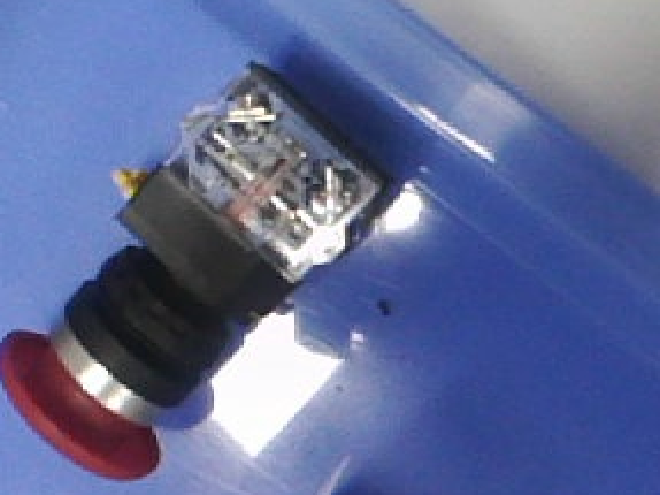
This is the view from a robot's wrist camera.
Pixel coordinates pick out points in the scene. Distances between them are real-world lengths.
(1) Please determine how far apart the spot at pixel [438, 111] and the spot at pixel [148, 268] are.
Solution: about 0.06 m
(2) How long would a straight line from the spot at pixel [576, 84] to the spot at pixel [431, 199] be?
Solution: about 0.03 m
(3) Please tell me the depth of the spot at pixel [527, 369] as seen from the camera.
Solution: about 0.22 m
